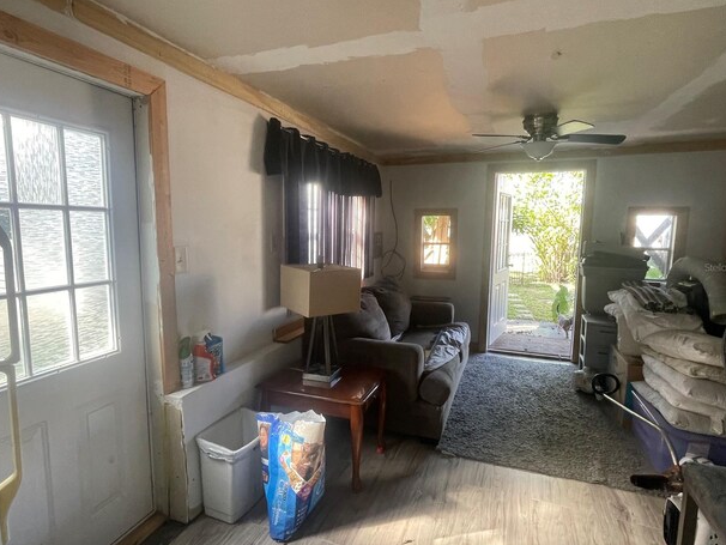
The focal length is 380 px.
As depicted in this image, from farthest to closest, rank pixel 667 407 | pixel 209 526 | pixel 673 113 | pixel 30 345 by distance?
pixel 673 113 → pixel 667 407 → pixel 209 526 → pixel 30 345

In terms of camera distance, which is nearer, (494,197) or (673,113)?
(673,113)

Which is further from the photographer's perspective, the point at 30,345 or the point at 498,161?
the point at 498,161

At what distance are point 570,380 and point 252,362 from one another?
9.55 feet

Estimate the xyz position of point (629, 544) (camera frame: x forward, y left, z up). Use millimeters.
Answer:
(1708, -1209, -1232)

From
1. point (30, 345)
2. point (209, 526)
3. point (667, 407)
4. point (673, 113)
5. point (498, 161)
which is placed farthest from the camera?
point (498, 161)

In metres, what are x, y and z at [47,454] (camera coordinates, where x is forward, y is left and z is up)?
(1.38, 1.14, -0.66)

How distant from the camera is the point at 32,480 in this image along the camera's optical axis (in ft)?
4.40

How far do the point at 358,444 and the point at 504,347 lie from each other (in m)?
3.00

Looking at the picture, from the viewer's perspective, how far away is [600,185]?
146 inches

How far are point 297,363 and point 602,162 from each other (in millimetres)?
3471

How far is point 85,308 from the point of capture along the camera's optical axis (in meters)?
1.50

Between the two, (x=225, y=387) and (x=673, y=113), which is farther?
(x=673, y=113)

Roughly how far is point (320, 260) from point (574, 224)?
6.55 meters

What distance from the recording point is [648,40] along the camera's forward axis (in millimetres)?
1578

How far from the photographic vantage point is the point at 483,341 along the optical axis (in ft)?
14.0

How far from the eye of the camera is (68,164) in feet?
4.65

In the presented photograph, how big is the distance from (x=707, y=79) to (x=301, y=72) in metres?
2.20

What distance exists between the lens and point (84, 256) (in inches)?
58.5

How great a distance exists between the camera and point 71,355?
1462 mm

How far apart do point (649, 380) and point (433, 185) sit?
2753mm

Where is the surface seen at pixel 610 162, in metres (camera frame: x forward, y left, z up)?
(3.65, -2.44, 1.08)

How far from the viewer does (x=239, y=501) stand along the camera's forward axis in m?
1.83
